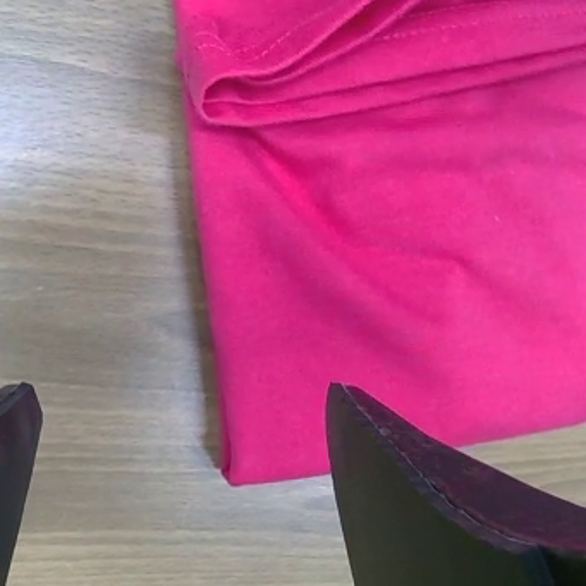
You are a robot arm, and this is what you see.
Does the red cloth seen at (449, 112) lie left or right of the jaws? From what I can see, right.
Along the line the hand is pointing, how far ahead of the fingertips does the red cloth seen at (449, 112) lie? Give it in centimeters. 12 centimeters.
